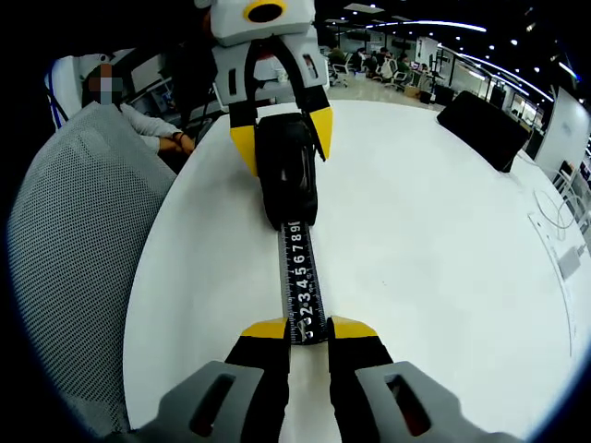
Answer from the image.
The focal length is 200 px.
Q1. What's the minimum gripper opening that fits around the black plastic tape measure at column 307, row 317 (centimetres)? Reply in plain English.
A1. The span of the black plastic tape measure at column 307, row 317 from edge to edge is 2.3 centimetres.

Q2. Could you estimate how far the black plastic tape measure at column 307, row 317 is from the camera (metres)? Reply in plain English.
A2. Looking through the camera, the black plastic tape measure at column 307, row 317 is about 0.118 metres away.

